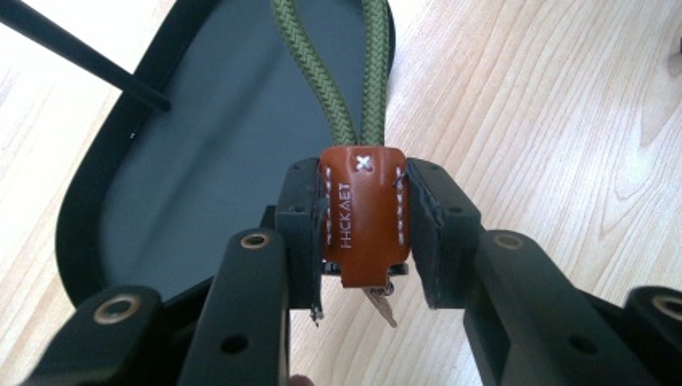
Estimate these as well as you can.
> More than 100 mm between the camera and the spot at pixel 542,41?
Yes.
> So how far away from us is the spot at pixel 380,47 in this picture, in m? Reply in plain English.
The depth of the spot at pixel 380,47 is 0.108 m.
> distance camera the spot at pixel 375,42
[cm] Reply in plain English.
The camera is separated from the spot at pixel 375,42 by 10.8 cm.
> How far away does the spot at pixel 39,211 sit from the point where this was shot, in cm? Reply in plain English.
From where the picture was taken, the spot at pixel 39,211 is about 25.9 cm away.
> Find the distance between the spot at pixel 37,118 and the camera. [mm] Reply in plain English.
Measured from the camera, the spot at pixel 37,118 is 263 mm away.
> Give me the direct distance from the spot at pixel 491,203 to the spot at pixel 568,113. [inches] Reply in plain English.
The Euclidean distance from the spot at pixel 491,203 to the spot at pixel 568,113 measures 3.4 in.
